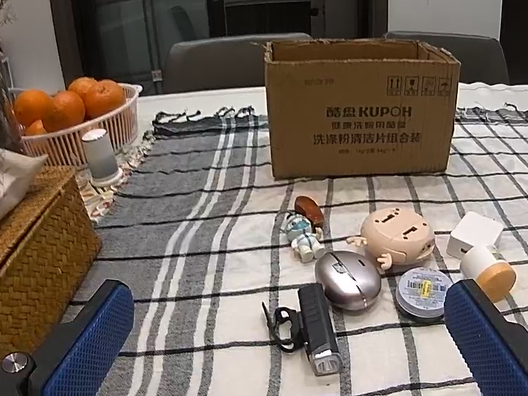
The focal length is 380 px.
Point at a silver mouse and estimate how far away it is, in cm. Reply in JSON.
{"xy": [349, 278], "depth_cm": 29.0}
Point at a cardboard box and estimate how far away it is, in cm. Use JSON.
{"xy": [352, 108], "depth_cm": 43.0}
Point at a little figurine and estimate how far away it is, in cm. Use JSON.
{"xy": [397, 236], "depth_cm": 32.0}
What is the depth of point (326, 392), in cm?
23.0
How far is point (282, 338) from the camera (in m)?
0.27
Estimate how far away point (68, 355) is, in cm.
6.9
